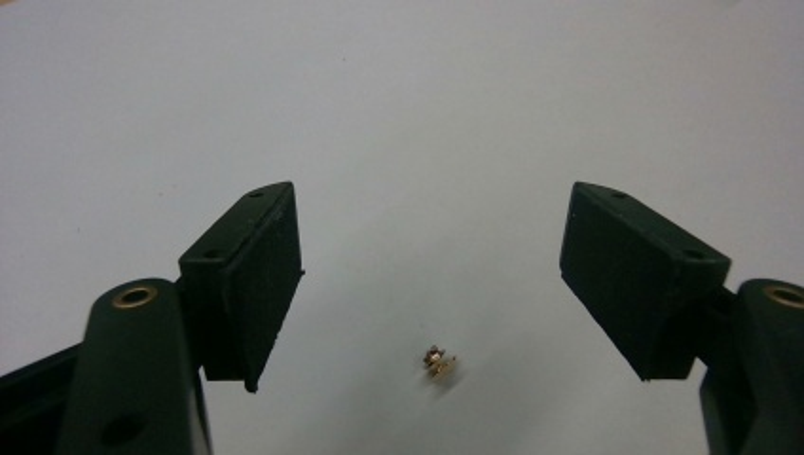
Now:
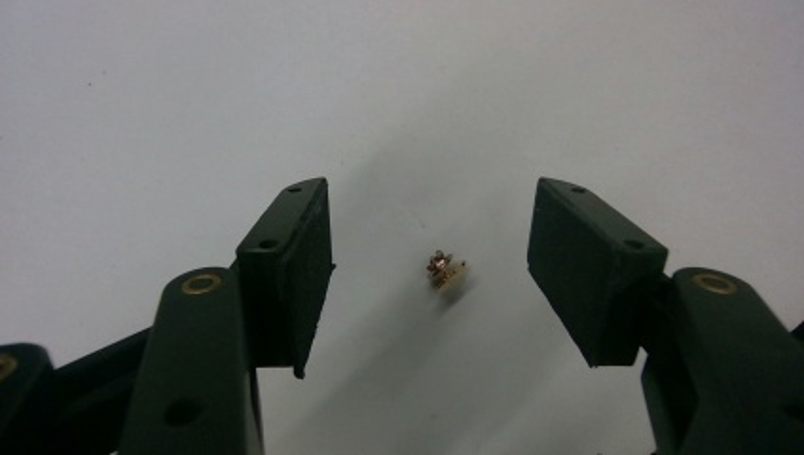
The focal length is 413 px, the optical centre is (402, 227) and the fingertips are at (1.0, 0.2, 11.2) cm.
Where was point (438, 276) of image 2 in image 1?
[433, 367]
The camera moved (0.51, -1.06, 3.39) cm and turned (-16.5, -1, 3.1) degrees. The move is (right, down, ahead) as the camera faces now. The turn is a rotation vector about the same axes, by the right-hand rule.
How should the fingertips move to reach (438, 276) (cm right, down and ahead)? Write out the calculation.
Match in image 1: (433, 367)
Lens distortion: small
Corrected for the turn = (433, 367) rotated by (16.5, 1, -3.1) degrees = (443, 241)
Shift in y = 241 − 276 = -35 px
Pixels from centre = 241 − 227 = 14 px
Depth = (focal length × move down − pixels from centre × move ahead) / shift = (413 × (-1.06) − 14 × 3.39) / (-35) = (-437.78 − 47.46) / (-35) = -485.24 / (-35) = 13.9 cm
Right of the camera = (x − centre x) × depth / focal length = (438 − 402) × 13.9 / 413 = 1.2 cm
Down from the camera = (y − centre y) × depth / focal length = (276 − 227) × 13.9 / 413 = 1.6 cm
From the fingertips = (right, down, depth) − fingertips = (1.2, 1.6, 13.9) − (1.0, 0.2, 11.2) = (0.2, 1.4, 2.7) cm
Would the fingertips close on that exact spot? no
